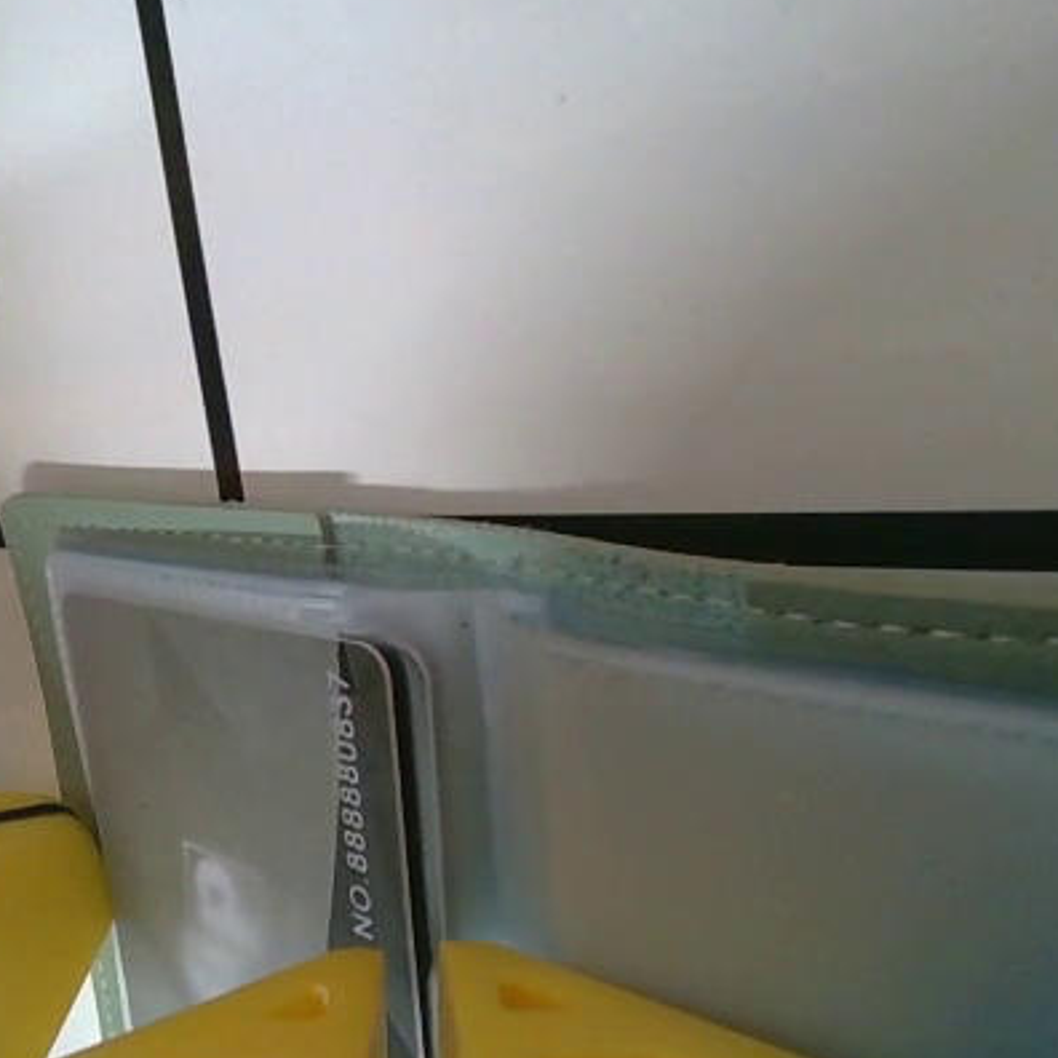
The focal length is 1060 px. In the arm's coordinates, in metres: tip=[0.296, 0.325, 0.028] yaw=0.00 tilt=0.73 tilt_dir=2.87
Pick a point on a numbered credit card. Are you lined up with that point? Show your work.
Numbered credit card: pixel (345, 813)
Where the gripper would land, going straight down: (447, 972)
Offset right in the image ≈ -0.012 m
Offset up in the image ≈ 0.013 m
Image right, in the arm's axes = (cos(yaw), sin(yaw)) = (cos(0.00), sin(0.00)) = (1.000, 0.000)
Image up, in the arm's axes = (-sin(yaw), cos(yaw)) = (0.000, 1.000)
Move = offset right × image right + offset up × image up = -0.012 × (1.000, 0.000) + 0.013 × (0.000, 1.000) = (-0.012, 0.013) m
Goal = tip + move = (0.296, 0.325) + (-0.012, 0.013) = (0.284, 0.338) m
Distance to move = √((-0.012)² + 0.013²) = 0.018 m
Lined up (within 0.02 m)? 0.018 < 0.02, so yes
